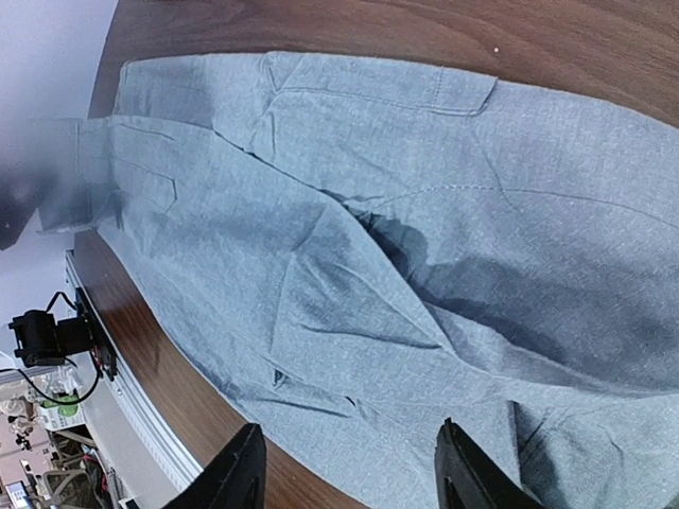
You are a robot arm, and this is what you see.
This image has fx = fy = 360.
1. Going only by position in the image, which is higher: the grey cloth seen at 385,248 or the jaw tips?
the grey cloth seen at 385,248
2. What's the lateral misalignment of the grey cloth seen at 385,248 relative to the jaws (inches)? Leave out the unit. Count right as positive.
+0.6
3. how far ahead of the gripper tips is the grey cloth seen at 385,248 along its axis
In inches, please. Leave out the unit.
3.3
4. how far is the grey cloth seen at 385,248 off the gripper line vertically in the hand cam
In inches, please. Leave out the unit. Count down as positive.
-1.0
